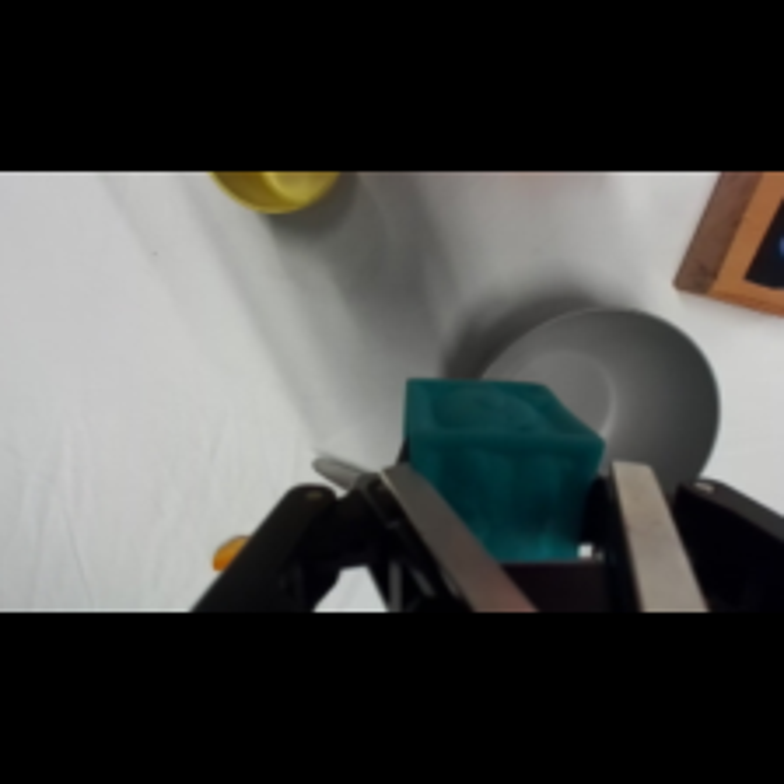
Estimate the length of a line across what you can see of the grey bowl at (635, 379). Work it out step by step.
Real size ≈ 14.2 cm
Edge pixels: (546, 326), (713, 448)
Size in the image = sqrt((713 - 546)^2 + (448 - 326)^2) = 207 px
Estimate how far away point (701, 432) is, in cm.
29.6
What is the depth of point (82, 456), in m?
0.356
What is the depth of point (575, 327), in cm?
30.5
